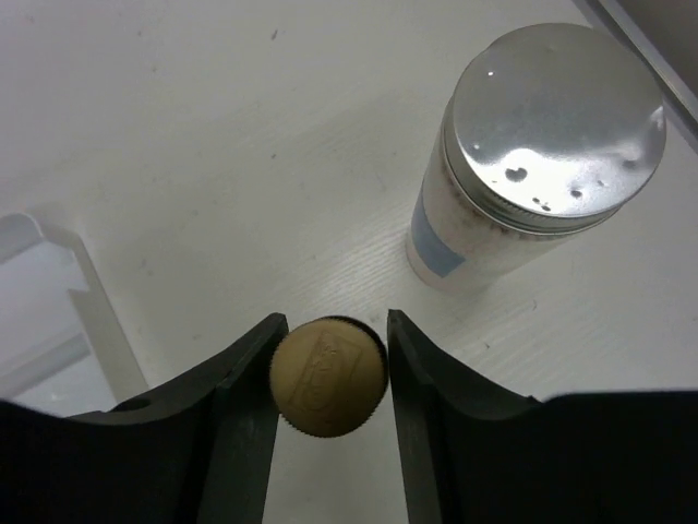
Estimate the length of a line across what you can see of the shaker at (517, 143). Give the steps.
True size: about 5.9 cm
Edge pixels: (472, 60), (568, 238)
Size in pixels = sqrt((568 - 472)^2 + (238 - 60)^2) = 202 px
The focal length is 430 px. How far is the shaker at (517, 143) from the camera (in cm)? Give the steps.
Distance = focal length * true size / size in pixels = 430 * 5.9 / 202 = 12.6 cm
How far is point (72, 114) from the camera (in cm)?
28.9
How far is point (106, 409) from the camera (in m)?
0.248
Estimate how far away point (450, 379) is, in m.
0.086
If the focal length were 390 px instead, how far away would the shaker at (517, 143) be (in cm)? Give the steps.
Distance = focal length * true size / size in pixels = 390 * 5.9 / 202 = 11.4 cm
